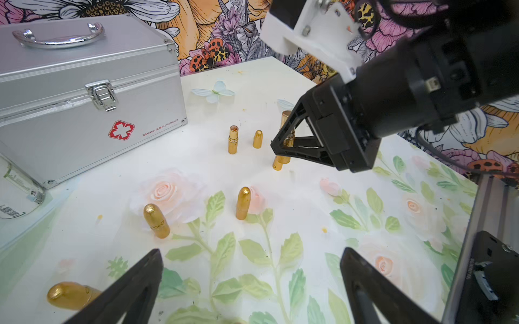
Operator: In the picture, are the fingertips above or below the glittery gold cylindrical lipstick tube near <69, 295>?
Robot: above
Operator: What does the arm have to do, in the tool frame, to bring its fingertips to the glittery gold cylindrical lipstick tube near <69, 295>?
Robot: 16.9cm left, 9.4cm down and 3.3cm forward
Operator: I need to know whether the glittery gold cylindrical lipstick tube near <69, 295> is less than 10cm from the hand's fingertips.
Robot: no
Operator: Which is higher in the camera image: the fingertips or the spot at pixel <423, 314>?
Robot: the fingertips
